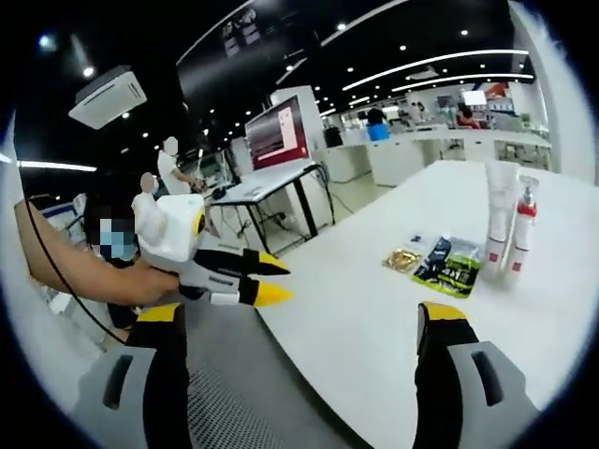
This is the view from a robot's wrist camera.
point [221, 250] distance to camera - 23 cm
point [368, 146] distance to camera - 274 cm
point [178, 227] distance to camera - 16 cm
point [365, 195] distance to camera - 274 cm
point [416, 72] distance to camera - 353 cm
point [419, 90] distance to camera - 381 cm
